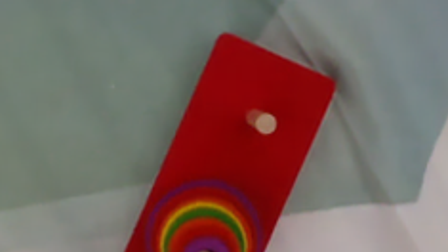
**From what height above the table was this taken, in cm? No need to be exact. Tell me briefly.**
The camera is at 40 centimeters.

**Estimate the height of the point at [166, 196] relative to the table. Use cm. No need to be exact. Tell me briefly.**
Its height is 2 centimeters.

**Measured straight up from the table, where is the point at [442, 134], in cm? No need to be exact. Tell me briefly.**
It's 0 centimeters up.

